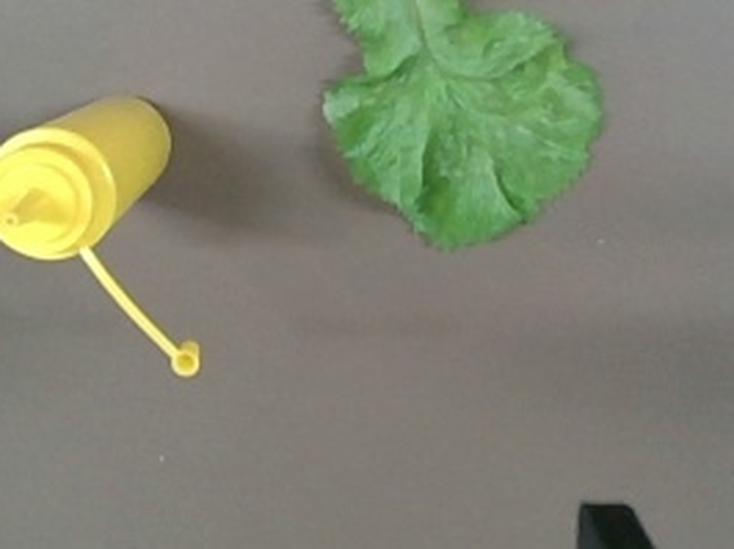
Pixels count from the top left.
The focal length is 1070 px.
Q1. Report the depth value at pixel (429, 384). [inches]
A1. 21.3 inches

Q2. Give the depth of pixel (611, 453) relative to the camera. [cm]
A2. 55.1 centimeters

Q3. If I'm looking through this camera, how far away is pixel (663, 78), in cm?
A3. 49.9 centimeters

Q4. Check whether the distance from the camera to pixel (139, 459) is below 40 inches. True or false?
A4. true

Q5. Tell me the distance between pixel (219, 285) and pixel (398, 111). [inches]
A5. 4.9 inches

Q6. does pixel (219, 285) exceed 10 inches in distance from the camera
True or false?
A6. true

